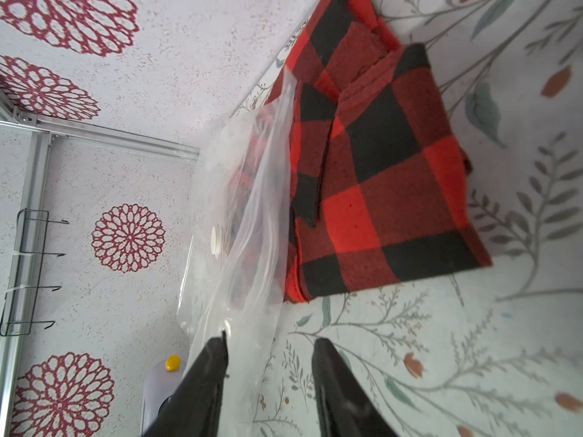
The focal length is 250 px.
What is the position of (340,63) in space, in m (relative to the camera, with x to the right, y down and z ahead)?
(0.035, -0.108, 0.184)

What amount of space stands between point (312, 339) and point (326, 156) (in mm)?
149

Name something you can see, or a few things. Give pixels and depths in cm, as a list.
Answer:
- plaid shirt [383,177]: 14.1 cm

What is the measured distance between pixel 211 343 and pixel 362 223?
0.349ft

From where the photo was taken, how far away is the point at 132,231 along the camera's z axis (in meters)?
0.623

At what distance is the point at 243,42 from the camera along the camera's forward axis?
0.347 metres

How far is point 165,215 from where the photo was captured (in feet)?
2.208

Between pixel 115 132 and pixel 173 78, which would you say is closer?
pixel 173 78

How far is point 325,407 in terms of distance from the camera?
0.090m

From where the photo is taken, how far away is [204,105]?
1.619 ft

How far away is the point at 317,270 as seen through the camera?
19.6cm

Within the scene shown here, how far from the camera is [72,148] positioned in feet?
1.826

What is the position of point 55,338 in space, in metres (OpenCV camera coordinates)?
(-0.548, 0.259, 0.518)

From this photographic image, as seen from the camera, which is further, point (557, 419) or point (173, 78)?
point (173, 78)

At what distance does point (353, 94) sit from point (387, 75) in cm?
2.7

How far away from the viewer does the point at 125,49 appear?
349mm

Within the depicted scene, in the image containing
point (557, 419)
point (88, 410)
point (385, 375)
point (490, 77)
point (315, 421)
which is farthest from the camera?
point (88, 410)

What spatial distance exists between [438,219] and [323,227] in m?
0.079
